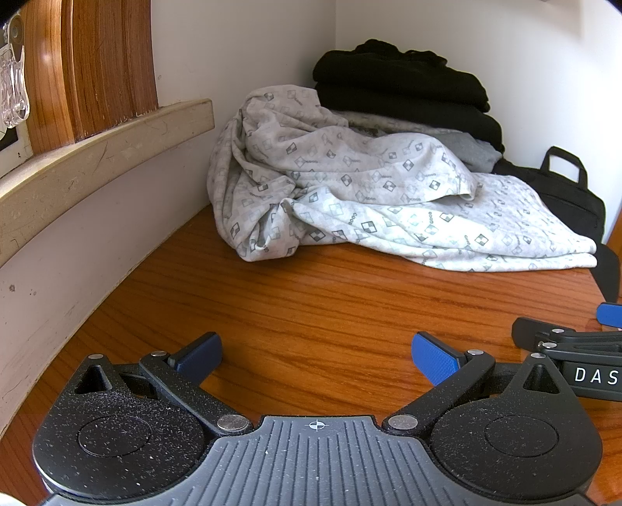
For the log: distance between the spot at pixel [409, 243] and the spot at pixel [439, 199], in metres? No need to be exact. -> 0.10 m.
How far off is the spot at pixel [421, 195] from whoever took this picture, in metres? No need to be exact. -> 0.26 m.
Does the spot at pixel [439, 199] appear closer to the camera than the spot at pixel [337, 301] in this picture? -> Nope.
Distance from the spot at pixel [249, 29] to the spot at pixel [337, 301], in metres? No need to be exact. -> 0.32 m.
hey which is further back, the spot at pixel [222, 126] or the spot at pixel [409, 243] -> The spot at pixel [222, 126].
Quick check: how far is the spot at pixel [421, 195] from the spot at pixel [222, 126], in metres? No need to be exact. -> 0.21 m.
